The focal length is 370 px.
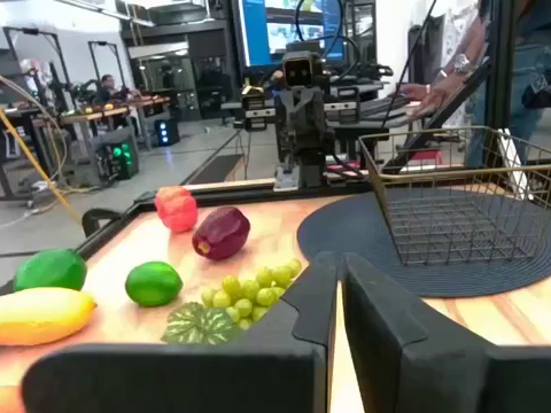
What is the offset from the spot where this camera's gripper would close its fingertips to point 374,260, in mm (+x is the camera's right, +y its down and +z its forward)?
(110, 50, 362)

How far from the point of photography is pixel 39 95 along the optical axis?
404.5 centimetres

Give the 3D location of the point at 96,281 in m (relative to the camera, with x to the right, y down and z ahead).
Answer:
(-0.242, 0.103, 0.521)

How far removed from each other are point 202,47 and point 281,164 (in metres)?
5.616

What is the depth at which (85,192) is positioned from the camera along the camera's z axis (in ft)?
13.893

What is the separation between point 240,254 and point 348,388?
29.2 centimetres

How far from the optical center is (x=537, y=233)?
48.1 cm

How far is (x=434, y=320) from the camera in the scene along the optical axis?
6.4 cm

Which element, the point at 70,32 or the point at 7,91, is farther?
the point at 70,32

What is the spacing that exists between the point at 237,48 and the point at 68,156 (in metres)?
3.964

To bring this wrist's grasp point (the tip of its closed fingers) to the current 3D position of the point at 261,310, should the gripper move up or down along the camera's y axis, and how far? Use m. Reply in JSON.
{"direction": "down", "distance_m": 0.080}

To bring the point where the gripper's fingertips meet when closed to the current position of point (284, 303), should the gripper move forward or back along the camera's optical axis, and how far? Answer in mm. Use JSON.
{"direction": "back", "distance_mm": 34}

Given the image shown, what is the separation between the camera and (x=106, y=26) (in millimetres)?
5530

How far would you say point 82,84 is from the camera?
5.014 metres

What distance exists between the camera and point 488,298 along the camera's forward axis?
1.216ft

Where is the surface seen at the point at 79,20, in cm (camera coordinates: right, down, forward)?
(-264.0, -252.7, 522.5)

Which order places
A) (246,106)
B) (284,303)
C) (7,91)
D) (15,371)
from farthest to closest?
(7,91) → (246,106) → (15,371) → (284,303)

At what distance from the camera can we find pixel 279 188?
0.760 meters

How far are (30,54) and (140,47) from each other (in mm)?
1519

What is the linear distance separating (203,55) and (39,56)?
2.173 meters

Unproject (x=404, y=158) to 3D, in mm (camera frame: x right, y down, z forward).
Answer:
(256, -94, 721)

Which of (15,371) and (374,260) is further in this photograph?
(374,260)

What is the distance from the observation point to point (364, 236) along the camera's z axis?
540 millimetres

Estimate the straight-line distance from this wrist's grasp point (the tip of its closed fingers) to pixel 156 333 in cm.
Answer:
33.9

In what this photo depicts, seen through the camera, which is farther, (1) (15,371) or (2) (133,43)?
(2) (133,43)

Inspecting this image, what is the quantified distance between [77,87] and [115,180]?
132.2cm

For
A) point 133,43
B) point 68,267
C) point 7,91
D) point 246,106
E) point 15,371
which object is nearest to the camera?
point 15,371
